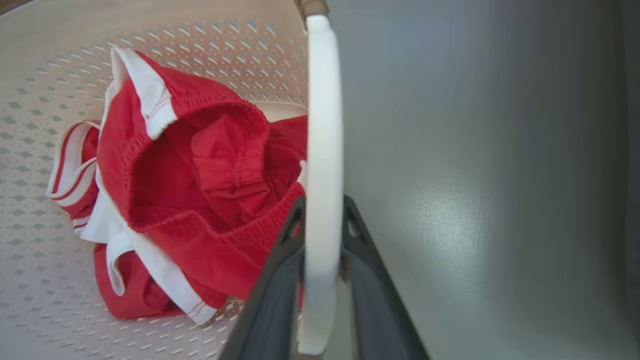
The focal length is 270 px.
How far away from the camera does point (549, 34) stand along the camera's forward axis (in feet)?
0.740

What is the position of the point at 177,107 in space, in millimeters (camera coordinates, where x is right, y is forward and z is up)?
(-85, 158, 43)

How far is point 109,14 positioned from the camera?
0.152m

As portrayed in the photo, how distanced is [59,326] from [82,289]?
0.126 feet

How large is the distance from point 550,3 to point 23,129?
1.459 feet

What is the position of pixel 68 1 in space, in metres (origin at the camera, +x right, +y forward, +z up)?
(-0.143, 0.142, 0.102)

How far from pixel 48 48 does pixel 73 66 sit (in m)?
0.020

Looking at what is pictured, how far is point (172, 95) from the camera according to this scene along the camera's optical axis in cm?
16.1

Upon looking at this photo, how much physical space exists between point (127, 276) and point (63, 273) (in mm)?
81

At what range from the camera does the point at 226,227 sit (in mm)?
177

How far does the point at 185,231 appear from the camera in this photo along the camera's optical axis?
18.2cm

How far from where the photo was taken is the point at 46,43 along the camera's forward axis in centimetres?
16.1

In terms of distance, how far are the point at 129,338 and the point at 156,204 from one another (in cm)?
9.9

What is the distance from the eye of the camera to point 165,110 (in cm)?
15.7

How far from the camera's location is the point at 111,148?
16.5cm

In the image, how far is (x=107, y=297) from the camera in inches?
7.91

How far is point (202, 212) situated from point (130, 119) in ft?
0.242

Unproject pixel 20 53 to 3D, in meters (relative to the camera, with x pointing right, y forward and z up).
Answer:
(-0.196, 0.160, 0.083)
